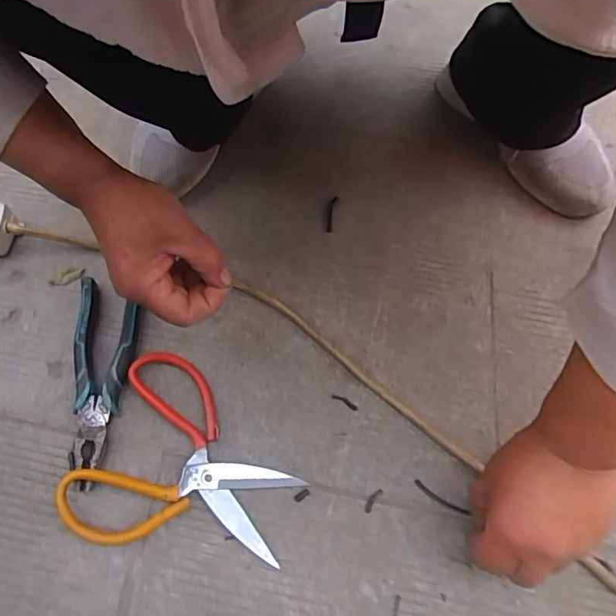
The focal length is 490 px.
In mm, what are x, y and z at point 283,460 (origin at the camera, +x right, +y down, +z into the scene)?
(-26, 132, 443)

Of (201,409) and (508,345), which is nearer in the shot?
(201,409)

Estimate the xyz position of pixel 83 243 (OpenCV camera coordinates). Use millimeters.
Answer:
(-242, -70, 490)

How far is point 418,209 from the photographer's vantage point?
1.895ft

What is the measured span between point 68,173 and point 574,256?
0.514 metres

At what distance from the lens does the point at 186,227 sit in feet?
1.069

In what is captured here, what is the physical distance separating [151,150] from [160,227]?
253 millimetres

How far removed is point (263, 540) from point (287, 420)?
100mm

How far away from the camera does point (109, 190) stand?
30.7 cm

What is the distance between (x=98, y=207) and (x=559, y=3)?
0.271 m

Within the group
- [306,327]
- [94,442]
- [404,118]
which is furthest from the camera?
[404,118]

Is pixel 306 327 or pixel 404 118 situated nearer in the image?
pixel 306 327

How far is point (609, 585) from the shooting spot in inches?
17.54

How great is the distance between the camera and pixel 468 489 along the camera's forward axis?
1.505ft

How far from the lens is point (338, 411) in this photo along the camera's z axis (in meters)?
0.469

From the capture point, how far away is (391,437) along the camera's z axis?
18.42 inches

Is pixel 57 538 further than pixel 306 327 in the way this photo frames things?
No

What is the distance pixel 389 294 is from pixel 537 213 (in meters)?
0.203

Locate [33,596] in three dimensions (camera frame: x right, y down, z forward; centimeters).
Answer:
(-22.0, 22.8, 37.4)

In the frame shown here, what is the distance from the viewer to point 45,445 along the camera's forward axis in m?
0.417

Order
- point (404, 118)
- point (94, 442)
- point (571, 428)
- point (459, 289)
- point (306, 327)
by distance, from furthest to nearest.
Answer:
point (404, 118)
point (459, 289)
point (306, 327)
point (94, 442)
point (571, 428)

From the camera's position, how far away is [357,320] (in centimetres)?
50.9

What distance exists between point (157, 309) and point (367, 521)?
25.6 cm
